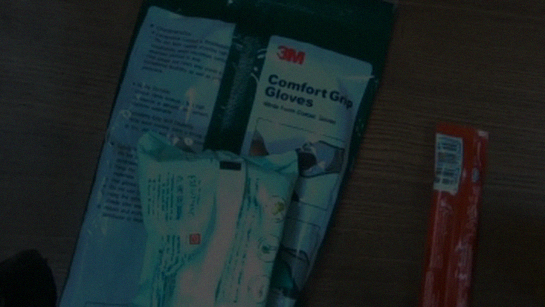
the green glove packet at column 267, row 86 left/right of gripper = left
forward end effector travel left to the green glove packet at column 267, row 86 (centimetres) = 17.6
